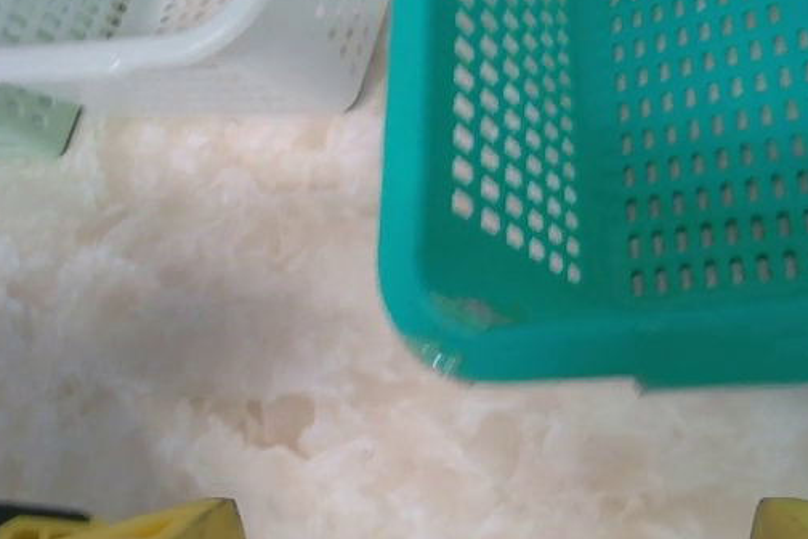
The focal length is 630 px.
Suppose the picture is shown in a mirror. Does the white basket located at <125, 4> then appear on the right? yes
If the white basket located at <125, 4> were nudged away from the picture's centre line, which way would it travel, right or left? left
